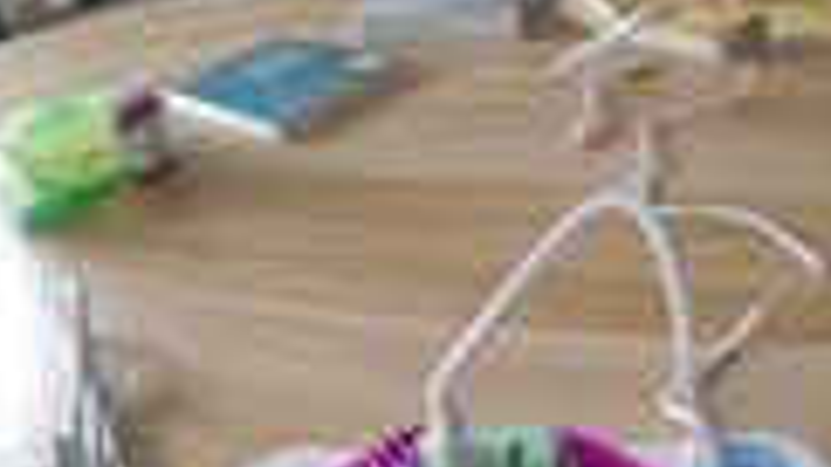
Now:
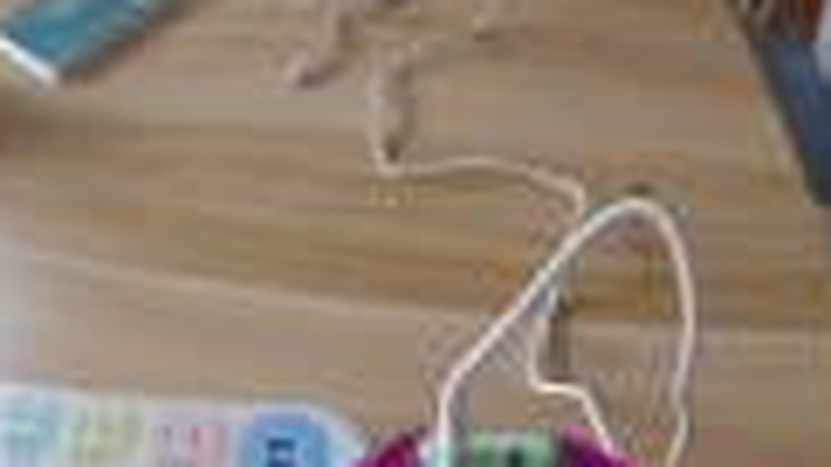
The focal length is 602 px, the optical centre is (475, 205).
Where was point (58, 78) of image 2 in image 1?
[279, 137]
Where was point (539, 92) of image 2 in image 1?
[811, 151]
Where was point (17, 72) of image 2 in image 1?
[218, 130]
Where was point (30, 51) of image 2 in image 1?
[234, 111]
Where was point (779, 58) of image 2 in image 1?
out of view
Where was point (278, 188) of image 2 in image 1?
[600, 241]
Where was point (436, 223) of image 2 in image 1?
[774, 266]
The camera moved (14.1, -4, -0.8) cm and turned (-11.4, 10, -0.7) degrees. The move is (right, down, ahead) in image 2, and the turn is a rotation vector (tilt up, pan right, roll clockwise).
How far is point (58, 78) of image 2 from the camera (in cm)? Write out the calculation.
In image 1: (279, 137)
Lens distortion: too large to triangulate
Estimated depth ≈ 47.1 cm
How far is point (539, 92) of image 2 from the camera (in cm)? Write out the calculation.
In image 1: (811, 151)
Lens distortion: too large to triangulate
Estimated depth ≈ 45.0 cm
